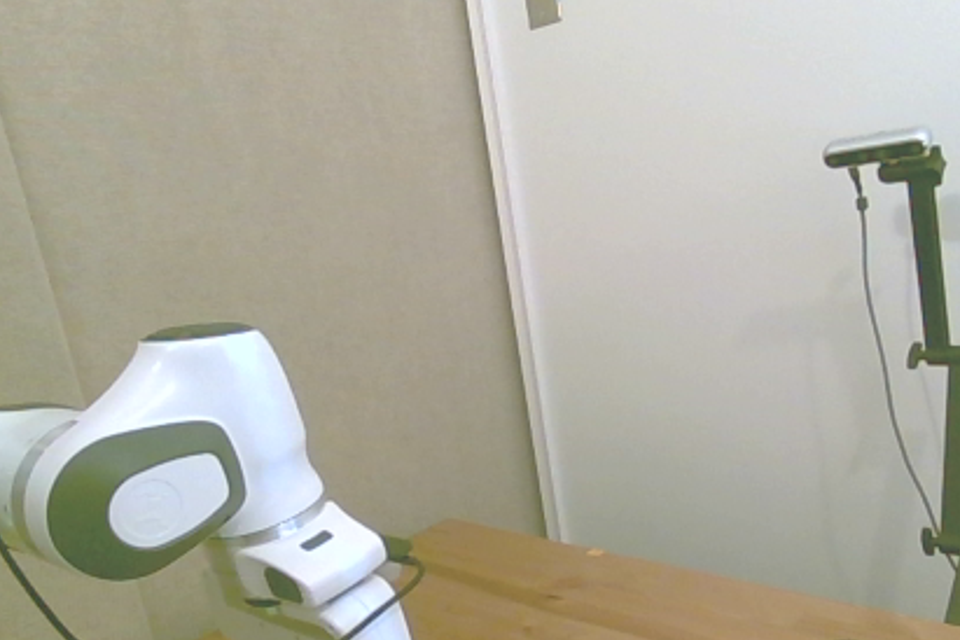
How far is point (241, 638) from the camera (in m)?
0.692
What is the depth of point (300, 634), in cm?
62.8
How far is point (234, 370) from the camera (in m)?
0.562
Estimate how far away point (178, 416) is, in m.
0.537
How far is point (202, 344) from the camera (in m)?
0.553
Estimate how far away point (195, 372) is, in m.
0.549
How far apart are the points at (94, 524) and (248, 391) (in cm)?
12.0
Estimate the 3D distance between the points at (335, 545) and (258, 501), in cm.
5.6
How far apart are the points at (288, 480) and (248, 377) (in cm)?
7.3
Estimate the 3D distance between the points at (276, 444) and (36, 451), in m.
0.132
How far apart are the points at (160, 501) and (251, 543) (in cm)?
8.6
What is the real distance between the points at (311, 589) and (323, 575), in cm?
1.1
